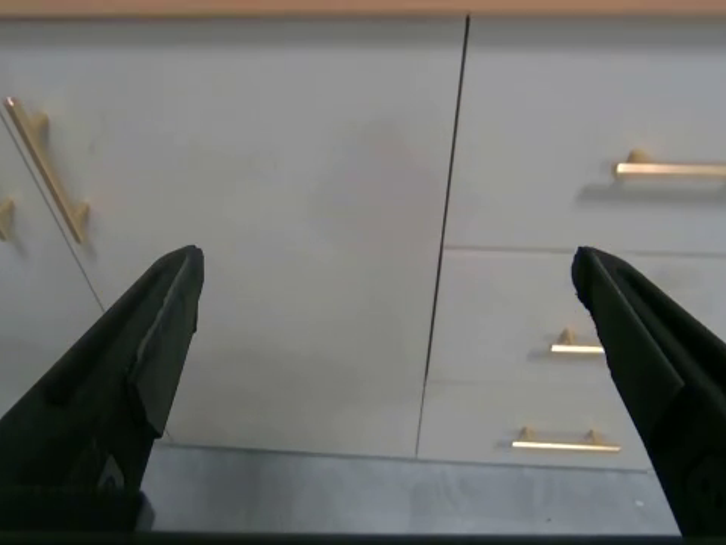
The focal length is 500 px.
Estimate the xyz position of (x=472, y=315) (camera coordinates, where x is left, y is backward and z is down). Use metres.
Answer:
(-0.120, -0.541, 0.047)

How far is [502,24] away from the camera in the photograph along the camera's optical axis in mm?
332

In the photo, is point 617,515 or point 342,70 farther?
point 617,515

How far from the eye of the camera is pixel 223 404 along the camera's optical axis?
2.414ft

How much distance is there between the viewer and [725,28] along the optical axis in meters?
0.32

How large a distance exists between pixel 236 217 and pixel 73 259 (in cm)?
20.8

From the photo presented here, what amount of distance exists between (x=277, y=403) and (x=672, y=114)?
584 millimetres

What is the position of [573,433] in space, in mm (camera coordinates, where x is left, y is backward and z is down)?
(-304, -711, 232)

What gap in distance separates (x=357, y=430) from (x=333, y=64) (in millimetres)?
555

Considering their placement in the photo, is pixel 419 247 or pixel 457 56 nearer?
pixel 457 56

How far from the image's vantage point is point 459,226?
45.5 centimetres

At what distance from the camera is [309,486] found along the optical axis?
0.84 meters

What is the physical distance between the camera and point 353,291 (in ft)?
1.73

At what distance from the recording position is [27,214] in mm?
483

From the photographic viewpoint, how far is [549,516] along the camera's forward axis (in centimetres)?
79.7

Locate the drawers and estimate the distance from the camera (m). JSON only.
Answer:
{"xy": [645, 137], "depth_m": 0.386}

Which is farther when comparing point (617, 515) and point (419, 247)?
point (617, 515)

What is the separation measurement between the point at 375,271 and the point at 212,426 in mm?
464
